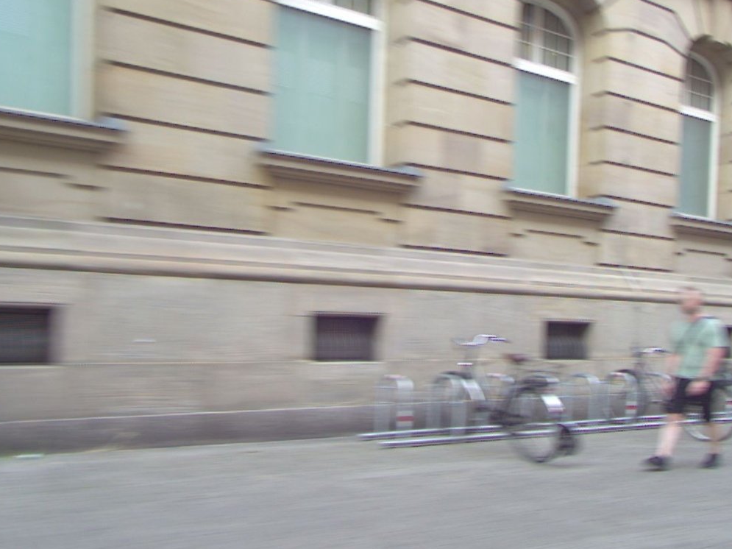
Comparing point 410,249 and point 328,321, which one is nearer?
point 328,321

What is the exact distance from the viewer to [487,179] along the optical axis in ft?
30.1

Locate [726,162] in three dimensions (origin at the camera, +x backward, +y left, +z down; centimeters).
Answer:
(-1225, -598, -177)

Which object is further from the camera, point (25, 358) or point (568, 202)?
point (568, 202)

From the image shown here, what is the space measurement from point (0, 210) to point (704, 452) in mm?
6888

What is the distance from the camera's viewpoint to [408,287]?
26.8ft

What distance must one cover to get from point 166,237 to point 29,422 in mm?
2018

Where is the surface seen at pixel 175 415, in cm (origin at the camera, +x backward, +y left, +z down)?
(-670, 179, 127)

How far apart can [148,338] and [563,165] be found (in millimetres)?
6665

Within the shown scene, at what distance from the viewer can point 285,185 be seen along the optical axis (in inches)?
304

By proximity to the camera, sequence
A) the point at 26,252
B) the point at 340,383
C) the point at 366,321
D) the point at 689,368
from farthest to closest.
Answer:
the point at 366,321
the point at 340,383
the point at 689,368
the point at 26,252

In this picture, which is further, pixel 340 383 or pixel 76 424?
pixel 340 383

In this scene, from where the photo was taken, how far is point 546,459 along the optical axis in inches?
266

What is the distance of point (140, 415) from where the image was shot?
6535mm

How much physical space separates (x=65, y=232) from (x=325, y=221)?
2726 millimetres

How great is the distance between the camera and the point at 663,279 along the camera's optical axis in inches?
427

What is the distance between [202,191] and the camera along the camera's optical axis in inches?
282

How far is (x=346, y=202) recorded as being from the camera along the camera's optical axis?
813 centimetres

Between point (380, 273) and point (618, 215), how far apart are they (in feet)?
14.3

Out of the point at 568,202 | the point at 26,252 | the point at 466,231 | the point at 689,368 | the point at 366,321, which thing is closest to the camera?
the point at 26,252

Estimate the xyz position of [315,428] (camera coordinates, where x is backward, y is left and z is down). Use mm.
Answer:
(-7466, 532, 1551)

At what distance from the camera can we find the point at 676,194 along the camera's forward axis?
476 inches

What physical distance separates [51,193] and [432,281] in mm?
4104
